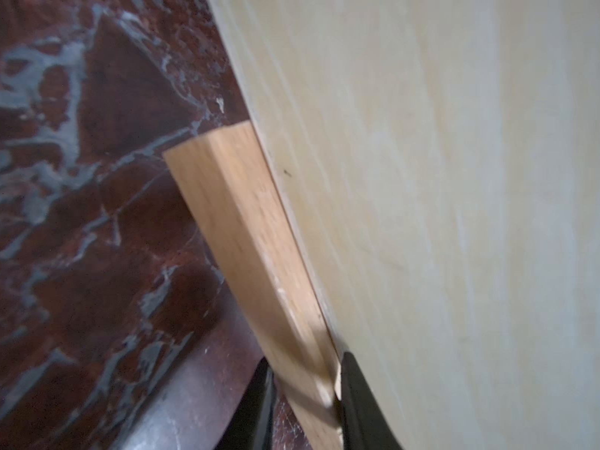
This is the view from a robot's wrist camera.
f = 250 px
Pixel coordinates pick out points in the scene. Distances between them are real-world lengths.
Next, the distance between pixel (16, 329) and pixel (397, 201).
The distance is about 10.3 cm.
What's the range from the camera to pixel (16, 329)?
I'd say 6.7 cm.
Camera-to-pixel (71, 423) range?
7.4 cm from the camera.
Compute the depth of pixel (116, 386) in camera coordinates.
Pixel (116, 386) sits about 8.2 cm away.
